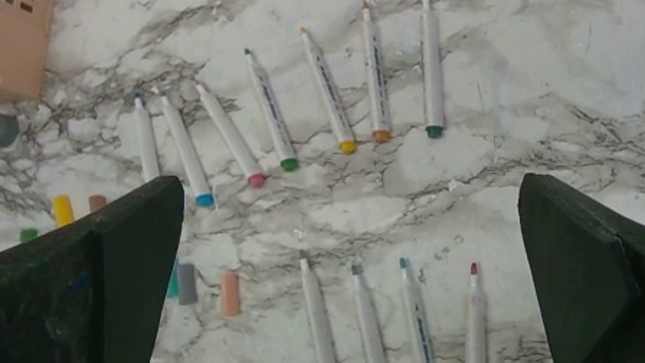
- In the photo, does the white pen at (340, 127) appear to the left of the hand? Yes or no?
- Yes.
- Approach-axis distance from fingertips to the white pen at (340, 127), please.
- 18 cm.
